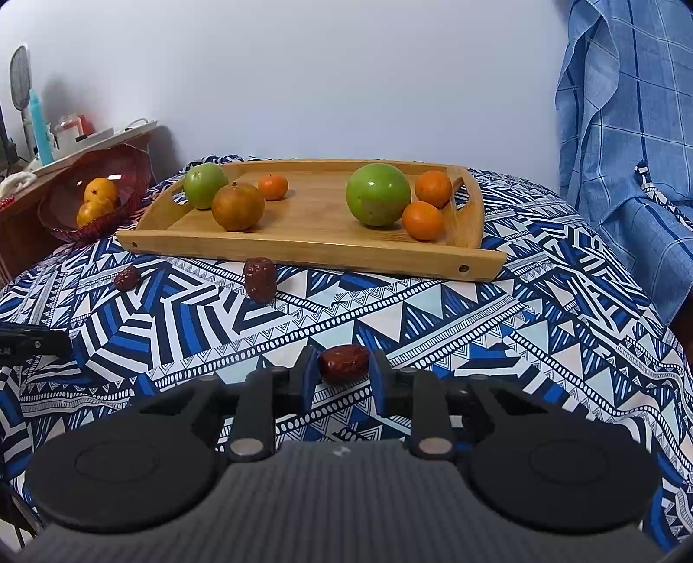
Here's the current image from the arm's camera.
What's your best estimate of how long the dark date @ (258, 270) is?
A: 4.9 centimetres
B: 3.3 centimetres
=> B
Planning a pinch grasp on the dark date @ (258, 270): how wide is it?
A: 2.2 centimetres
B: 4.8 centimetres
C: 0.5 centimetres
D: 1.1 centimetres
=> A
